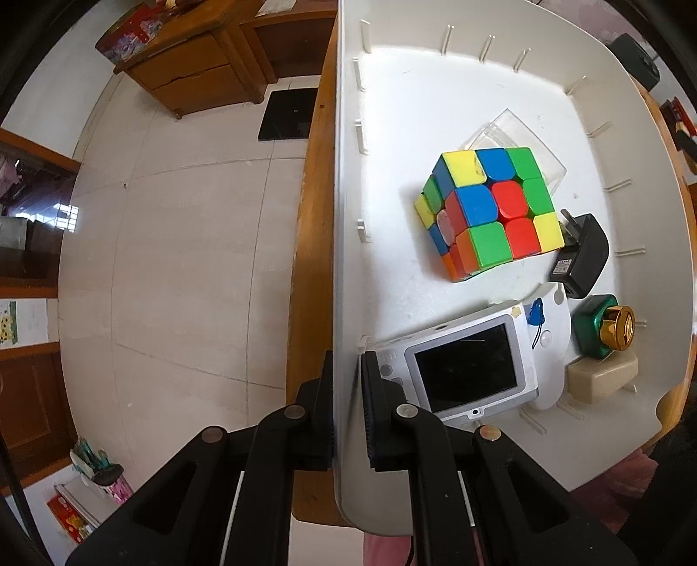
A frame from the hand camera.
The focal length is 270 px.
**Question:** Which of these two is further from the camera: the multicoloured cube at column 490, row 213, the white bin at column 392, row 87?
**Answer:** The white bin

**Question:** please estimate depth for point column 318, row 344
Use inches.
**Answer:** 6.4 in

**Question:** Using depth, how far is the multicoloured cube at column 490, row 213 from the white bin at column 392, row 87? Use inches.
**Answer:** 5.4 in

**Question:** What's the depth of point column 379, row 264 in this frame? Use inches.
**Answer:** 6.2 in

**Question:** Am I right that point column 305, row 316 is closer to the camera than point column 539, row 199, or not?
**Answer:** No

**Question:** Tell me the distance from the viewpoint to point column 493, row 198. Use inches.
**Answer:** 4.1 in

**Question:** Point column 377, row 327 is how far from the camera? Use inches.
**Answer:** 6.2 in

